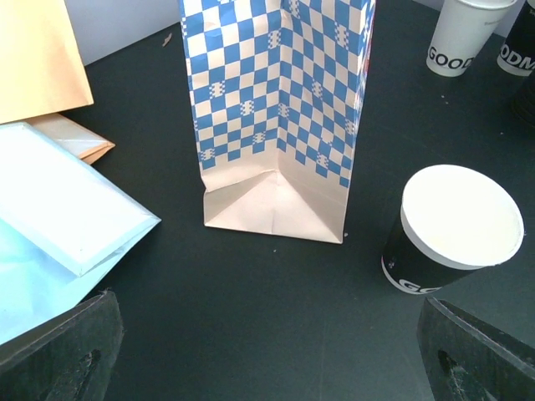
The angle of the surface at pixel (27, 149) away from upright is 59 deg.
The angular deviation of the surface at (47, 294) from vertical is 73 deg.
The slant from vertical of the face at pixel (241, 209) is 23 deg.
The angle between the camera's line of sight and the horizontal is 57 deg.
